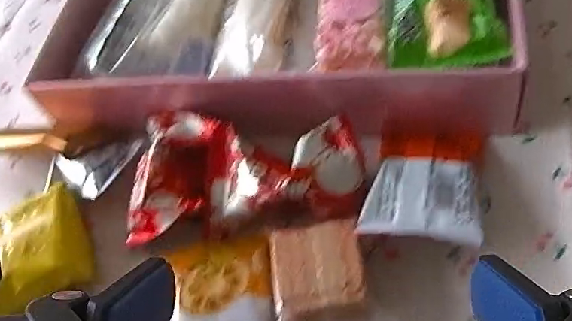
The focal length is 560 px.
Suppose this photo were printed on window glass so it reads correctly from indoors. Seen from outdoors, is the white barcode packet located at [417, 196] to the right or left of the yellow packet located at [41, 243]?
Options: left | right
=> left
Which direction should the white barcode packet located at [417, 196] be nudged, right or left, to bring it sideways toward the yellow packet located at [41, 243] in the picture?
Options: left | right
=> left
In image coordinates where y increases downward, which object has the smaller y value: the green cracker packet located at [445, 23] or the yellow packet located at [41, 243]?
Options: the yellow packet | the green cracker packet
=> the green cracker packet
